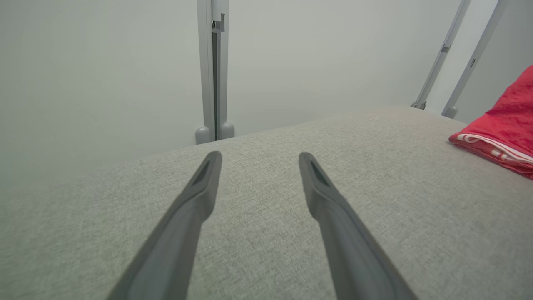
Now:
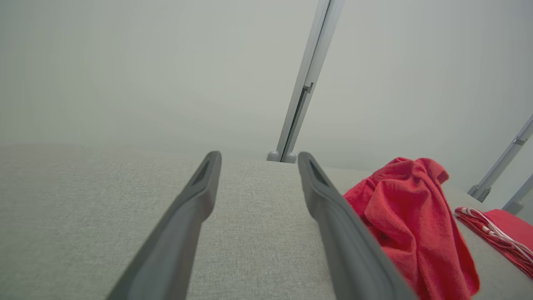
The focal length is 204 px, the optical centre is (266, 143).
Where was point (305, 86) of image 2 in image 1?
[214, 24]
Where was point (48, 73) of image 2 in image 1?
out of view
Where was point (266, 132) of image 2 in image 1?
[180, 105]
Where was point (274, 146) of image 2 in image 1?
[201, 121]
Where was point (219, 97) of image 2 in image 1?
[76, 68]
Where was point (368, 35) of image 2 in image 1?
out of view
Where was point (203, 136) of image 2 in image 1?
[81, 139]
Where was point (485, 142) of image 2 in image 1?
[418, 57]
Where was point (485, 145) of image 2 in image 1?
[418, 61]
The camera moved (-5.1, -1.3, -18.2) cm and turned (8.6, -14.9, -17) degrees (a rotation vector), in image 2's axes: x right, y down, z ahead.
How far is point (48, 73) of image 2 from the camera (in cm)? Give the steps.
Same point in image 1: out of view, so can't triangulate
Depth: about 52.7 cm
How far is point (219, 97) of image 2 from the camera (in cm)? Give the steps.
Same point in image 1: (76, 68)
Lens distortion: too large to triangulate
Depth: about 63.2 cm
